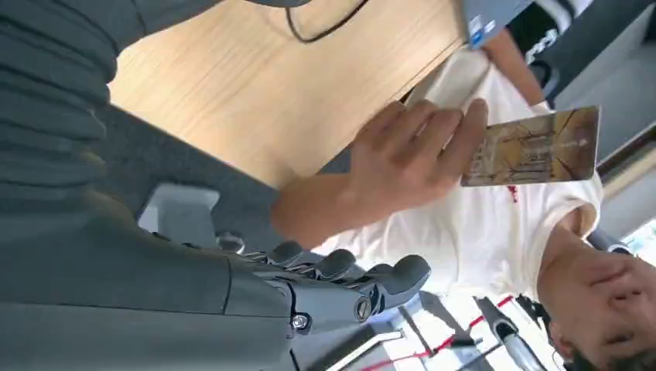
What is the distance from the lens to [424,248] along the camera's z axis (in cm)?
52.9

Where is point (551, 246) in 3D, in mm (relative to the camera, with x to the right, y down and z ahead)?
(355, 94, 529)

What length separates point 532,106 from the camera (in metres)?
0.654

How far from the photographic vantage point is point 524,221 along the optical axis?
0.539 metres

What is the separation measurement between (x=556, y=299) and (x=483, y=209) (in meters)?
0.166

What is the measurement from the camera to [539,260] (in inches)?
20.66

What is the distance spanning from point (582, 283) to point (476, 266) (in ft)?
0.458

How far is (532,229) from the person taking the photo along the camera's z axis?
0.541m

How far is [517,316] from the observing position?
5.577ft

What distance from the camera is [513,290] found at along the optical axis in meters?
0.548

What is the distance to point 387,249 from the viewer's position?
0.529 metres

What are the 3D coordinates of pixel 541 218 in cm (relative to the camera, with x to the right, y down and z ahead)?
(34.9, 5.0, 54.4)

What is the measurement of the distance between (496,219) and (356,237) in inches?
8.99

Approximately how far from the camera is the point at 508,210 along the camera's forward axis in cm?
54.0

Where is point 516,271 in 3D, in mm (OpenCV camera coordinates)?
(305, 136, 539)

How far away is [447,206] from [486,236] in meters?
0.081

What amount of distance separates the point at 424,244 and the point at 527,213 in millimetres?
178
